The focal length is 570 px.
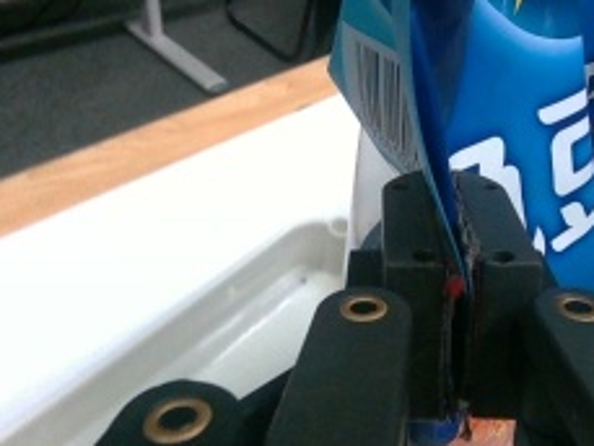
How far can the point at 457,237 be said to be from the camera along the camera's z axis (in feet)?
0.287

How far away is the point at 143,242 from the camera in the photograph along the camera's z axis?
15.27 inches

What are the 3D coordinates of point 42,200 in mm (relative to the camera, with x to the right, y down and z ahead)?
(-182, -17, 444)

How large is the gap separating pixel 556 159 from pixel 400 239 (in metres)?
0.062

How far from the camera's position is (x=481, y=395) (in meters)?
0.082

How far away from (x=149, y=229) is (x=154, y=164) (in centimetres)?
10.0

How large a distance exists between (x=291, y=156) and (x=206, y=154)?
67mm

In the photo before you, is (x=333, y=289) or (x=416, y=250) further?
(x=333, y=289)

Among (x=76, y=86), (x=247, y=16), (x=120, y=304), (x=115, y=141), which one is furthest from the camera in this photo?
(x=247, y=16)

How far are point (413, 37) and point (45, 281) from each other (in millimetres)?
331

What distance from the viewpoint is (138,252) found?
1.247 ft

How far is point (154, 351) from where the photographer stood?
0.296 m

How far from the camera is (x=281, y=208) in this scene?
0.417 m

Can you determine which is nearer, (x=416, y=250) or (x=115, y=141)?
(x=416, y=250)

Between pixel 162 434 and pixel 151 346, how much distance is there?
24.3 centimetres

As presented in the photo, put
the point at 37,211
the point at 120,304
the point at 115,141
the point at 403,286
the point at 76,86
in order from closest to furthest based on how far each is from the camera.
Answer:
the point at 403,286 < the point at 120,304 < the point at 37,211 < the point at 115,141 < the point at 76,86

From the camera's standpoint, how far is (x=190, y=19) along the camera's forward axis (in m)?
2.070

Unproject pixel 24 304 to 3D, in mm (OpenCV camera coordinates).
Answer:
(-152, 46, 349)

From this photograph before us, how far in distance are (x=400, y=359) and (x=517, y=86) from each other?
0.072 metres

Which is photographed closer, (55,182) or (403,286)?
(403,286)

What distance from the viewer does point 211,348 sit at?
323mm

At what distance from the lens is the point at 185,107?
1.653 meters

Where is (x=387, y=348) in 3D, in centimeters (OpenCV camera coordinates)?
(1.1, 1.5, 6.5)
